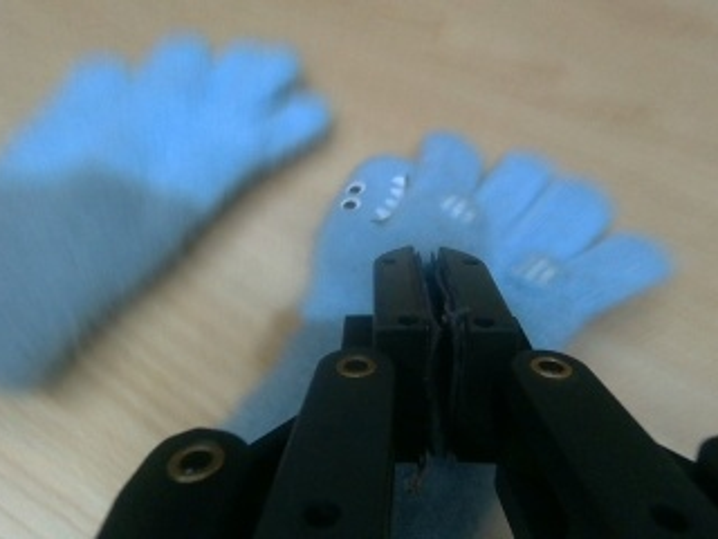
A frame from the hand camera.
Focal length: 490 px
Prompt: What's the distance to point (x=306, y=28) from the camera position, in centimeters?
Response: about 19.1 centimeters

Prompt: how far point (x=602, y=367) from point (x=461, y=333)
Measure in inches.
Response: about 2.6 inches

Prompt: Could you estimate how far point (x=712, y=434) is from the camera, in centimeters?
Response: about 12.0 centimeters

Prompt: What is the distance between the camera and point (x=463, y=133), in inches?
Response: about 6.6 inches

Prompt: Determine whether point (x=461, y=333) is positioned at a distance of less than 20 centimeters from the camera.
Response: yes

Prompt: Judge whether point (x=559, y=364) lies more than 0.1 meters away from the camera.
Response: no

